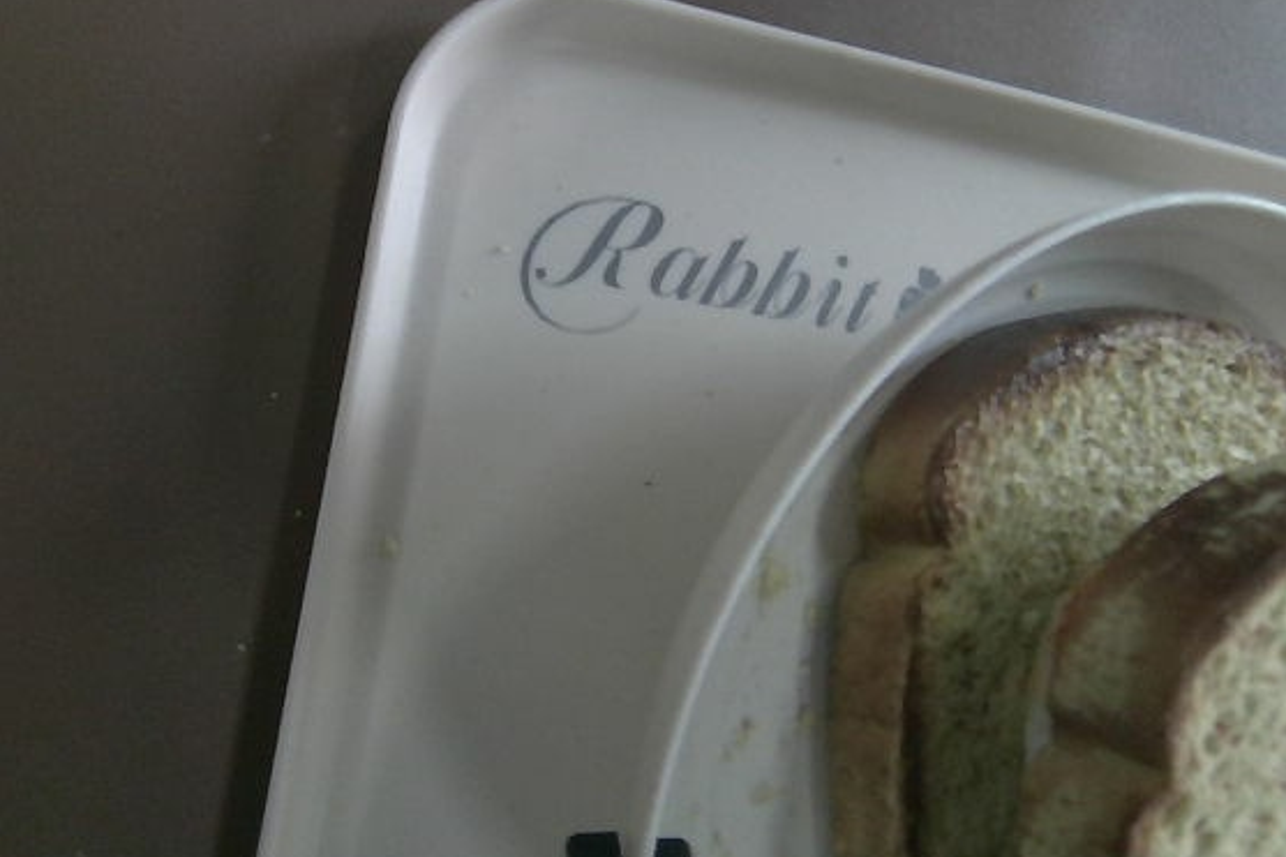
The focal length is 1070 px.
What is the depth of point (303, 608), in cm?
19.1
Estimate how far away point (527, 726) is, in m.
0.199
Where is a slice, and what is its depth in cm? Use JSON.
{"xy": [1056, 428], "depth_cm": 16.2}
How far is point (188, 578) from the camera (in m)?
0.189
